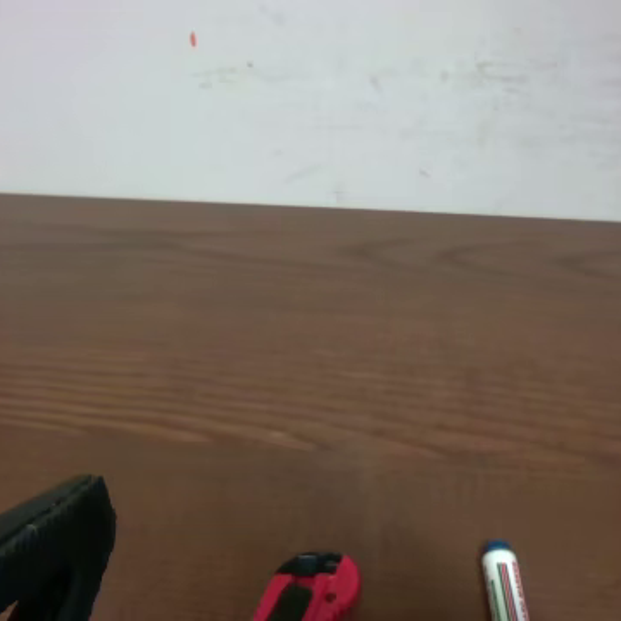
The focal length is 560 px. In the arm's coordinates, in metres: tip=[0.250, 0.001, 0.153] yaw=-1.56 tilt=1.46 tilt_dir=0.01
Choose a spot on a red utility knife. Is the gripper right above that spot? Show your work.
Red utility knife: at (313, 592)
Spot straight below the gripper: below the image
Offset right in the image ≈ -0.019 m
Offset up in the image ≈ 0.074 m
Image right, in the arm's axes = (cos(yaw), sin(yaw)) = (cos(-1.56), sin(-1.56)) = (0.011, -1.000)
Image up, in the arm's axes = (-sin(yaw), cos(yaw)) = (1.000, 0.011)
Move = offset right * image right + offset up * image up = -0.019 * (0.011, -1.000) + 0.074 * (1.000, 0.011) = (0.074, 0.020) m
Goal = tip + move = (0.250, 0.001) + (0.074, 0.020) = (0.324, 0.021) m
Length of the move = sqrt(0.074^2 + 0.020^2) = 0.077 m
Lined up (within 0.02 m)? 0.077 >= 0.02, so no
